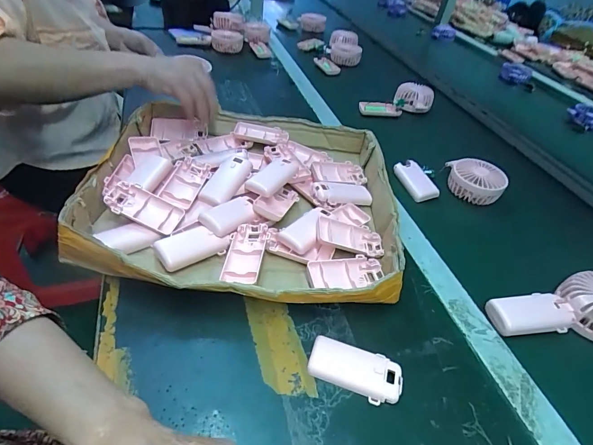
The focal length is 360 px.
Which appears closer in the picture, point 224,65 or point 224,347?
point 224,347

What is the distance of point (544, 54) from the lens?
1391 mm

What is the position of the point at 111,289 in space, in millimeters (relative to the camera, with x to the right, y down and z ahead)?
(-212, 77, 401)

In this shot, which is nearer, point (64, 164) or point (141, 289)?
point (141, 289)

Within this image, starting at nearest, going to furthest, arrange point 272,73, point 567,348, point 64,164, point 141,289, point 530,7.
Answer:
point 141,289 < point 567,348 < point 64,164 < point 272,73 < point 530,7

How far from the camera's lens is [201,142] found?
2.069 feet

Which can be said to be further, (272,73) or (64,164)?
(272,73)

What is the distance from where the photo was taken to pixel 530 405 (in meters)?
0.371

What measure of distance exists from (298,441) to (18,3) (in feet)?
2.456

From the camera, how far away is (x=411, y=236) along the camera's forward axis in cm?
53.9

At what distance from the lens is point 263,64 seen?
105.4 cm

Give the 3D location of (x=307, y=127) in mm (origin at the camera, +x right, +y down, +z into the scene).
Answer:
(19, -178, 669)

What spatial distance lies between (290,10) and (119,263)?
5.572 ft

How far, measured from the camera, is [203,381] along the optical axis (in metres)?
0.344

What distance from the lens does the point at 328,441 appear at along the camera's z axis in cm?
32.4

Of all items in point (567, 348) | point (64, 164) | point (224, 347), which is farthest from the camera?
point (64, 164)

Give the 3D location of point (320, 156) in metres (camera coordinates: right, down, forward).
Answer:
(0.041, -0.117, 0.633)

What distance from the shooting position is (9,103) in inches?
19.61

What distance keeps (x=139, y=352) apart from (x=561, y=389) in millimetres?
520

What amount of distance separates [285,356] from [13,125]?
76.5cm

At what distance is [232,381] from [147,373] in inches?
3.27

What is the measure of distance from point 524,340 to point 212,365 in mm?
425

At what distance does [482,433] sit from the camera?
349 millimetres
